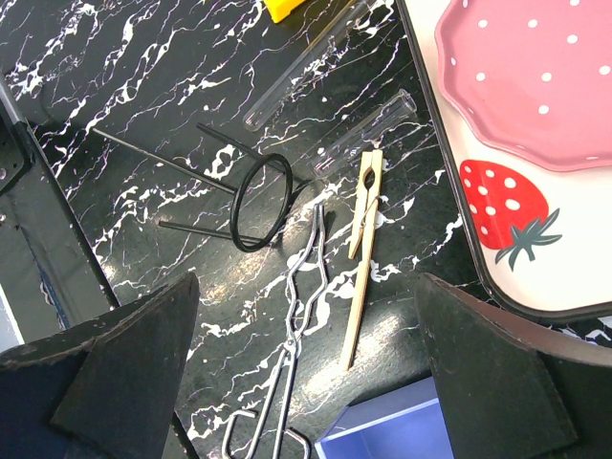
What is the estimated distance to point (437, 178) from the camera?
0.983 feet

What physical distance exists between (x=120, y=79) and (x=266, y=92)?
193mm

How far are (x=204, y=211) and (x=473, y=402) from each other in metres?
0.313

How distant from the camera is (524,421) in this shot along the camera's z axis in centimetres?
7.4

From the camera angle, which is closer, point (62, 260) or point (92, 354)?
point (92, 354)

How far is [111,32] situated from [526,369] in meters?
0.532

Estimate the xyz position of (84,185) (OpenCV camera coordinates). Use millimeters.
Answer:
(-256, -55, 422)

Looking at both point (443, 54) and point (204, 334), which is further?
point (204, 334)

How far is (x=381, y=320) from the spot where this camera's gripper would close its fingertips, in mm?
168

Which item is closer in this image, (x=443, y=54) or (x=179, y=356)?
(x=179, y=356)

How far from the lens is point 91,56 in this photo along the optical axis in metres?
0.446

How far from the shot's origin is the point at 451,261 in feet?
0.943

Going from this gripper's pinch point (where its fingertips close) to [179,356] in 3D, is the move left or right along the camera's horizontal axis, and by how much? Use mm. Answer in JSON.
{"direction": "left", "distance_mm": 42}

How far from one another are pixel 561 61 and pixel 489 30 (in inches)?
2.29

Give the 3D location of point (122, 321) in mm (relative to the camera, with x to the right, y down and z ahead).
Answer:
(-47, 22, 94)

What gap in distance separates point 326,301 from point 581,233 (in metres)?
0.193

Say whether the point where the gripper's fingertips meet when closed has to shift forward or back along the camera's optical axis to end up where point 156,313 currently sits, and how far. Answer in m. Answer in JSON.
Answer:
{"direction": "back", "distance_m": 0.041}

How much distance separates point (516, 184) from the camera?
27.7 cm

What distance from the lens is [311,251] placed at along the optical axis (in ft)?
1.064

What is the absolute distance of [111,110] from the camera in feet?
1.391

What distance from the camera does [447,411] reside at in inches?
4.57

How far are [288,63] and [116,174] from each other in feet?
0.727

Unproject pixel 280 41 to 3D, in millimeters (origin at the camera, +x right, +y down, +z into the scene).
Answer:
(-28, -187, 363)

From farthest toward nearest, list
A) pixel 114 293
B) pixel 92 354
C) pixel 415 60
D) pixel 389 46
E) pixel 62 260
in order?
pixel 62 260 → pixel 114 293 → pixel 389 46 → pixel 415 60 → pixel 92 354

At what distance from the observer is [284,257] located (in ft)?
1.090

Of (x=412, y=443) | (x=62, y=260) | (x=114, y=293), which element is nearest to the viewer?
(x=412, y=443)

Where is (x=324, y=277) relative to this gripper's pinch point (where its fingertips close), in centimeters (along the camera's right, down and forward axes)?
(1.4, 1.8, 16.6)
